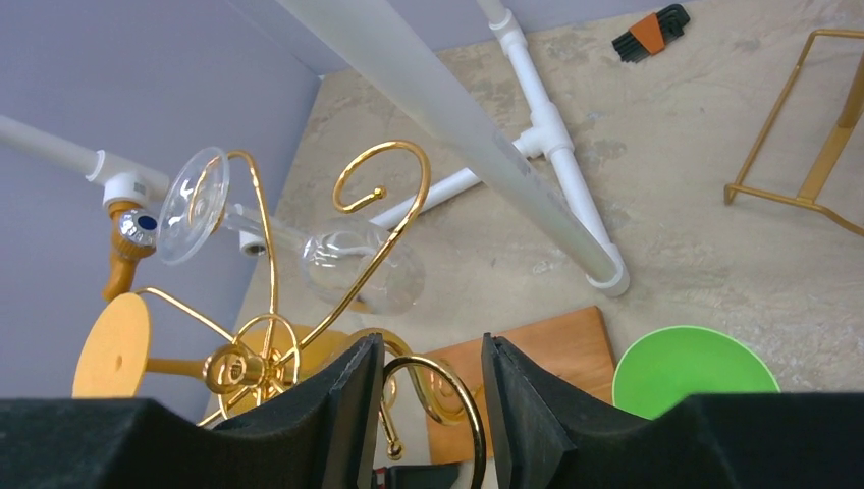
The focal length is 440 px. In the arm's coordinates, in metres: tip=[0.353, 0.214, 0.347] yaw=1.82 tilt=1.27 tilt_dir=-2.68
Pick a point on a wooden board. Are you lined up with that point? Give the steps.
Wooden board: at (565, 341)
Spot straight below the gripper: (636, 393)
Gap right in the image: about -0.053 m
Gap up in the image: about 0.050 m
Image right, in the arm's axes = (cos(yaw), sin(yaw)) = (cos(1.82), sin(1.82)) = (-0.247, 0.969)
Image up, in the arm's axes = (-sin(yaw), cos(yaw)) = (-0.969, -0.247)
Move = gap right * image right + gap up * image up = -0.053 * (-0.247, 0.969) + 0.050 * (-0.969, -0.247) = (-0.035, -0.064) m
Target = tip + move = (0.353, 0.214) + (-0.035, -0.064) = (0.318, 0.150) m
Distance to move = sqrt((-0.035)^2 + (-0.064)^2) = 0.073 m
Lined up (within 0.02 m)? 0.073 >= 0.02, so no
